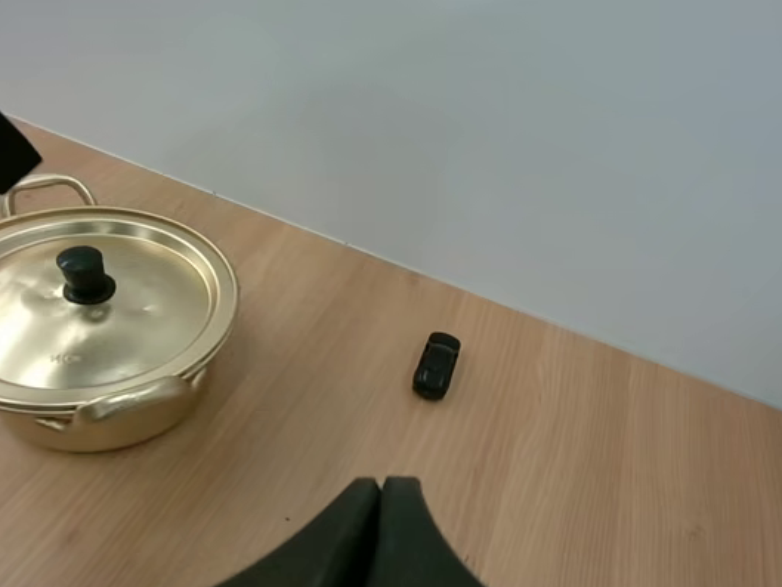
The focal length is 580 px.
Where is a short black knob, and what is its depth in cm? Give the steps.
Pixel: (89, 287)
Edge pixels: (79, 245), (92, 303)
Span in pixels = sqrt((92 - 79)**2 + (303 - 245)**2) = 59 px
Physical span ~ 3.3 cm
Distance = focal length * physical span / span in pixels = 580 * 3.3 / 59 = 32.4 cm
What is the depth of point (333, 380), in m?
0.431
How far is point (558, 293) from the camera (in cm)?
51.5
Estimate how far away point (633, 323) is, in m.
0.512
